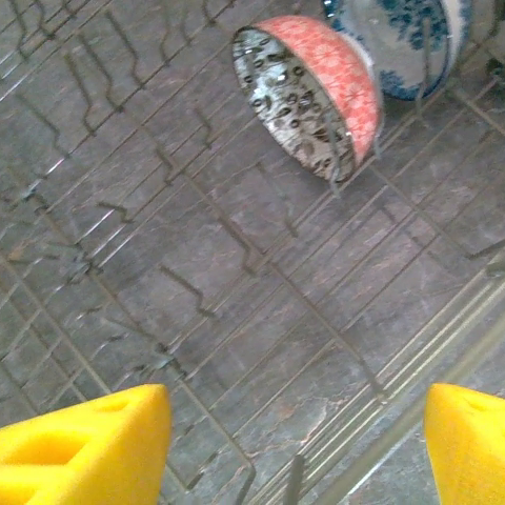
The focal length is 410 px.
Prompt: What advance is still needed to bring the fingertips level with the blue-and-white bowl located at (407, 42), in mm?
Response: Approximately 288mm.

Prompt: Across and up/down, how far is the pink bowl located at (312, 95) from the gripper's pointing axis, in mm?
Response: The in-plane displacement from the gripper axis to the pink bowl located at (312, 95) amounts to 13mm right and 41mm up.

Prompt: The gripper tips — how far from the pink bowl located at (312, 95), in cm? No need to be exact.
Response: The fingertips are 27cm from the pink bowl located at (312, 95).

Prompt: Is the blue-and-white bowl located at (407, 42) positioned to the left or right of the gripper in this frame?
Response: The answer is right.

